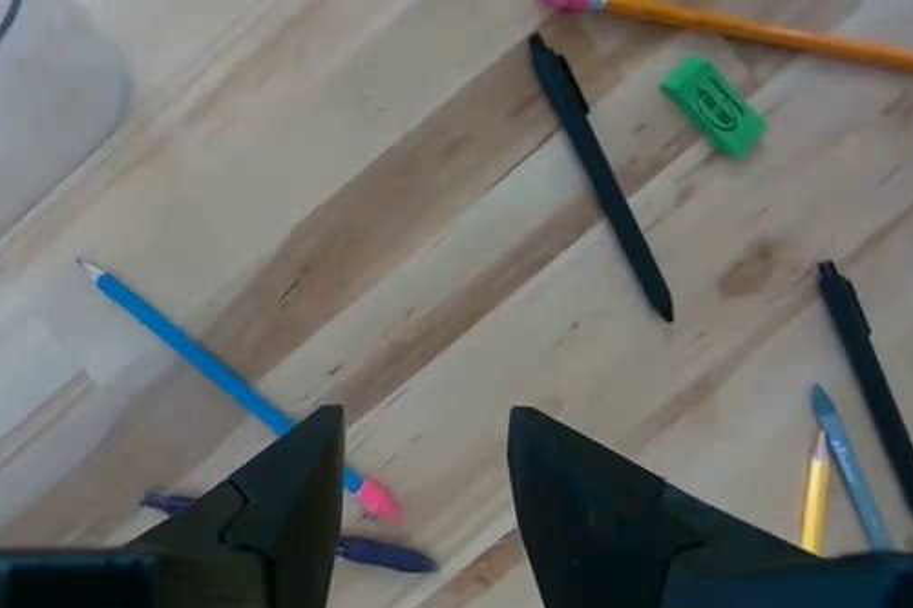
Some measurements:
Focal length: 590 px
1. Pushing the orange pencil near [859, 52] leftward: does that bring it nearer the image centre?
yes
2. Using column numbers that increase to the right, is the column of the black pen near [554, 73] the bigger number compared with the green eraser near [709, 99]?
no
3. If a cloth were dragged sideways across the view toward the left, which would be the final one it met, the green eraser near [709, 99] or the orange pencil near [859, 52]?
the green eraser
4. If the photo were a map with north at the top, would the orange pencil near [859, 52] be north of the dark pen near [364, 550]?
yes
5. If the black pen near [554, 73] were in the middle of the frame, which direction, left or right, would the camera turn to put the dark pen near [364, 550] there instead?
left
